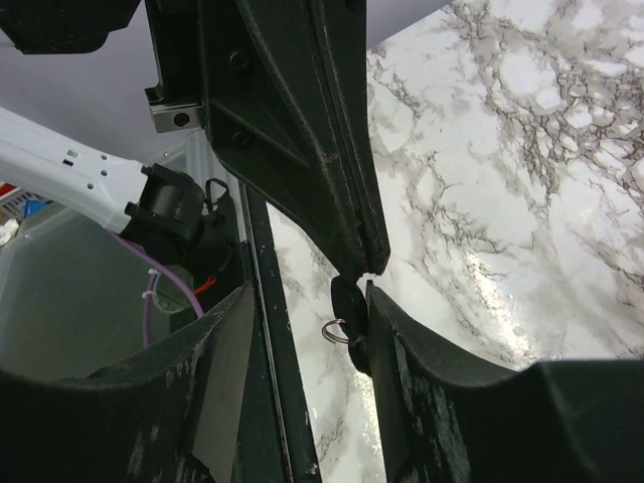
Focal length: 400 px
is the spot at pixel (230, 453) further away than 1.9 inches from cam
yes
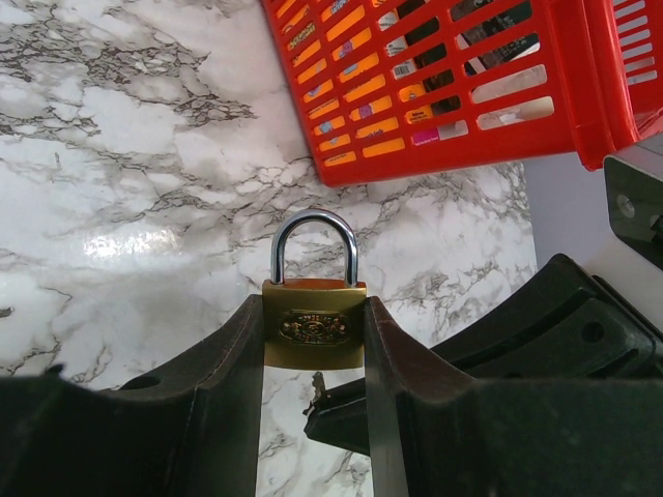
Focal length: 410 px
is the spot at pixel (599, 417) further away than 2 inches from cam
no
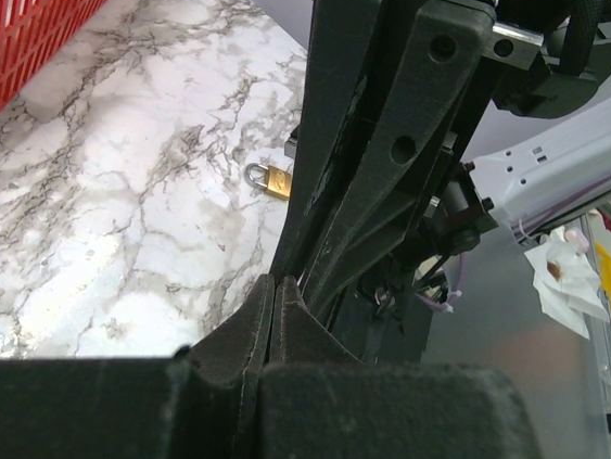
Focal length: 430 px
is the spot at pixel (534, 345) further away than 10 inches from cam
yes
